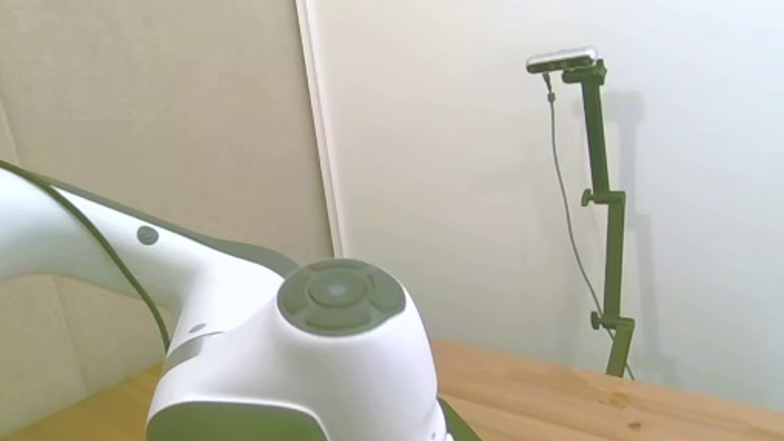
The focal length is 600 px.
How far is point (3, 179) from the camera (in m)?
0.353
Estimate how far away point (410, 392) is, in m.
0.342
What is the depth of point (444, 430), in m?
0.393
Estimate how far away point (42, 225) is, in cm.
36.6
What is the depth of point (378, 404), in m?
0.334
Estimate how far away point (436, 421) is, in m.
0.386
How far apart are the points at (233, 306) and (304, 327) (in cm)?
9.4
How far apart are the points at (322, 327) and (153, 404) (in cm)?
12.0
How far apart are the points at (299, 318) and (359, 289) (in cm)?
3.7
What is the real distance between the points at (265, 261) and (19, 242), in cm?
15.5
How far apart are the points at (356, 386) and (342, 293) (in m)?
0.050
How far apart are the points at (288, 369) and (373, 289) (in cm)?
6.3
